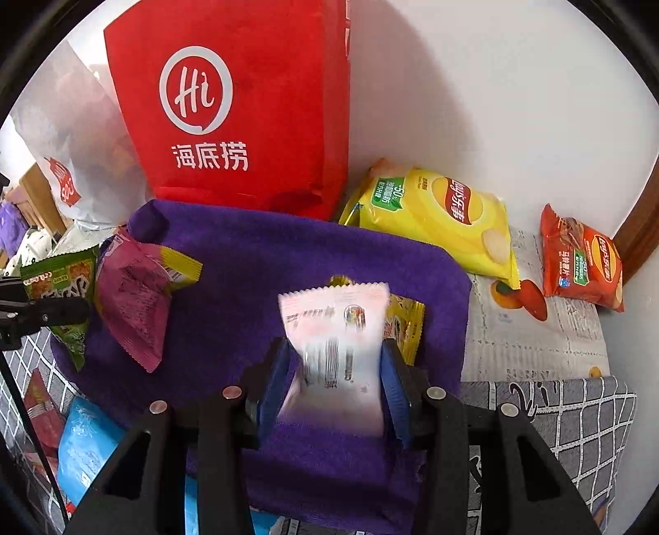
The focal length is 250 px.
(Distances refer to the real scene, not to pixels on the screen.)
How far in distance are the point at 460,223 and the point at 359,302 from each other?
0.15m

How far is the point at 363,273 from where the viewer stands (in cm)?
20.7

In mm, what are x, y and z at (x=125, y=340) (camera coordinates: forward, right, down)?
(142, -161, 46)

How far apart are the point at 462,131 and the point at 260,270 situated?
0.834ft

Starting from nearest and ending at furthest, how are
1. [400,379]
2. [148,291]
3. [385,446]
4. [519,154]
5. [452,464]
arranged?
[452,464] → [400,379] → [385,446] → [148,291] → [519,154]

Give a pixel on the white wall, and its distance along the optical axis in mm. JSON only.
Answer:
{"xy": [473, 82], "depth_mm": 168}

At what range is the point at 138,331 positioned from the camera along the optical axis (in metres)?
0.14

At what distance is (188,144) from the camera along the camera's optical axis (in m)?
0.18

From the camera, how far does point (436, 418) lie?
65 millimetres

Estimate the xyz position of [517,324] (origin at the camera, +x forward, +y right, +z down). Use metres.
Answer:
(0.195, 0.175, 0.042)

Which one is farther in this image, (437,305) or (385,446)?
(437,305)

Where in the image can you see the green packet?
[61, 288]

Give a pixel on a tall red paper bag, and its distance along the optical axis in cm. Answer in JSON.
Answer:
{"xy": [246, 103], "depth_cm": 14.2}

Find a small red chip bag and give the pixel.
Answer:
(581, 259)

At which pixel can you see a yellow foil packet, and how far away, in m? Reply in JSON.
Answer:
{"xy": [407, 324], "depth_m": 0.173}

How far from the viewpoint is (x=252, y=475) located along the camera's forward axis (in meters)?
0.11

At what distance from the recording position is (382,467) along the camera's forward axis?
121 mm

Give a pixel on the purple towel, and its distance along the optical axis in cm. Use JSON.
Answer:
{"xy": [255, 263], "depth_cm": 21.9}

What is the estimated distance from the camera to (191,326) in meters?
0.18

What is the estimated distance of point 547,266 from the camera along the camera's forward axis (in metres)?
0.22

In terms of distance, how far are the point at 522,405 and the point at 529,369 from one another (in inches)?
1.47

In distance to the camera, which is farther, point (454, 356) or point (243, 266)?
point (243, 266)

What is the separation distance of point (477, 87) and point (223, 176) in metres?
0.27
